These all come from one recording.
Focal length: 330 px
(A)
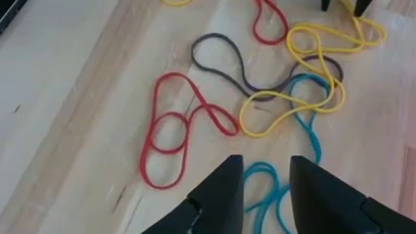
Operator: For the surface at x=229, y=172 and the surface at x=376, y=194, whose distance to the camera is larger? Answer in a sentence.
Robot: Between the surface at x=229, y=172 and the surface at x=376, y=194, the one lying at greater depth is the surface at x=376, y=194.
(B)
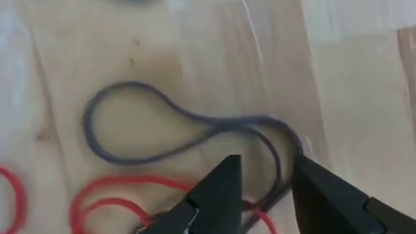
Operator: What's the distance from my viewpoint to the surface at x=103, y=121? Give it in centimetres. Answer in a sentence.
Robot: As far as I can tell, the surface at x=103, y=121 is 11.6cm from the camera.
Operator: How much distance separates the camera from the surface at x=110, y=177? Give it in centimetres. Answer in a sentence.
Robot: From the lens, the surface at x=110, y=177 is about 11.8cm away.
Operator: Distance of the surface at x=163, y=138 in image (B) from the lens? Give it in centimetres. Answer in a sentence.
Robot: The picture puts the surface at x=163, y=138 in image (B) at a depth of 11.5cm.
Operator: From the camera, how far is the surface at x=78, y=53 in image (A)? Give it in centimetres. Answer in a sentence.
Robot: From where the picture was taken, the surface at x=78, y=53 in image (A) is about 26.1cm away.
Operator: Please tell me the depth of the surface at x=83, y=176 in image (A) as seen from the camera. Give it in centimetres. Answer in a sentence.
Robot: The distance from the camera to the surface at x=83, y=176 in image (A) is 22.6cm.
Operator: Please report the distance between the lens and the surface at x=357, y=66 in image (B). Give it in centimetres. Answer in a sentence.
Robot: The surface at x=357, y=66 in image (B) has a depth from the camera of 10.8cm.
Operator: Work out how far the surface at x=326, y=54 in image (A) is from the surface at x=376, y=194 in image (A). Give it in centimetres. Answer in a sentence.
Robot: A straight line from the surface at x=326, y=54 in image (A) to the surface at x=376, y=194 in image (A) would be 11.8cm long.
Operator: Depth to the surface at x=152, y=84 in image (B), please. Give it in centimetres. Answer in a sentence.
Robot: The depth of the surface at x=152, y=84 in image (B) is 11.3cm.
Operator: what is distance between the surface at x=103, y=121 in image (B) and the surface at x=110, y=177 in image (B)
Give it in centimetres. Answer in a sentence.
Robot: A string stretched from the surface at x=103, y=121 in image (B) to the surface at x=110, y=177 in image (B) would measure 1.9cm.
